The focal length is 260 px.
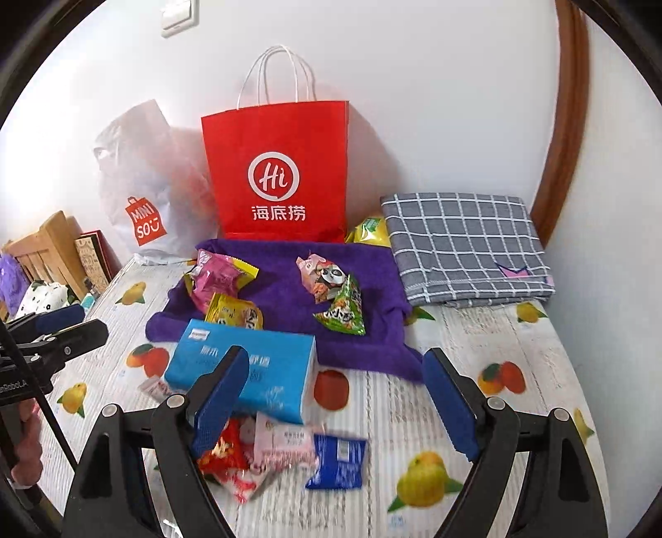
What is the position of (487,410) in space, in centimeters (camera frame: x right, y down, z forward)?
(5.0, 4.3, 6.6)

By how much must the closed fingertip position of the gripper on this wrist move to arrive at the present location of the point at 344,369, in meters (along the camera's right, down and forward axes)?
(0.009, 0.068, 0.163)

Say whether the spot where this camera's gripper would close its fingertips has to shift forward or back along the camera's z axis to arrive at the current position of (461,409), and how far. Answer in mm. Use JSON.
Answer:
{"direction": "back", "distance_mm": 58}

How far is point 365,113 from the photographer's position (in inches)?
14.98

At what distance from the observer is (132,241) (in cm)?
39.6

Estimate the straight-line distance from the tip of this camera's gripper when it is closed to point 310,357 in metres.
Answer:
0.121

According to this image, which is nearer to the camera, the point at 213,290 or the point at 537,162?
the point at 213,290

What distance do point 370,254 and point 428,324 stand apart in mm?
152

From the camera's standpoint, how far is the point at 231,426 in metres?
0.203

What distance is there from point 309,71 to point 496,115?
0.361 metres

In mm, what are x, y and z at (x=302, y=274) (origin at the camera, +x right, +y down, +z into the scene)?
(-48, -10, 362)

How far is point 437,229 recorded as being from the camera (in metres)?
0.430

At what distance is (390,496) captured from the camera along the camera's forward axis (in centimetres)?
17.4

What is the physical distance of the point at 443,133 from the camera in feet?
1.290

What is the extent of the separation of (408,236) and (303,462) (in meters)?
0.360

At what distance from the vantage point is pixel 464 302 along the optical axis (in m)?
0.357

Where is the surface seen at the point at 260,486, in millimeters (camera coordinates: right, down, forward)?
(-74, 197, 179)

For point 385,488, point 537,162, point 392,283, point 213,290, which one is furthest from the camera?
point 537,162

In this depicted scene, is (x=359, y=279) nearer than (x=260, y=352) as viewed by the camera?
No

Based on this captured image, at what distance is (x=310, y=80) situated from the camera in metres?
0.338

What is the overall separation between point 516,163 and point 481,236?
203 mm

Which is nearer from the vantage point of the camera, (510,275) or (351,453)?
(351,453)

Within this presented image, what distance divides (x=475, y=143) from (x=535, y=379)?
432mm

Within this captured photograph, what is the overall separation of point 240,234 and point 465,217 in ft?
1.401

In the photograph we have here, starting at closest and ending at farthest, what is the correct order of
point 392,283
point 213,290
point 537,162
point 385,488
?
1. point 385,488
2. point 213,290
3. point 392,283
4. point 537,162

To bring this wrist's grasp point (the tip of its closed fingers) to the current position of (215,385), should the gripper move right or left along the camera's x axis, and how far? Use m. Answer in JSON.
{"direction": "left", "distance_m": 0.045}

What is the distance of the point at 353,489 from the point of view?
0.182m
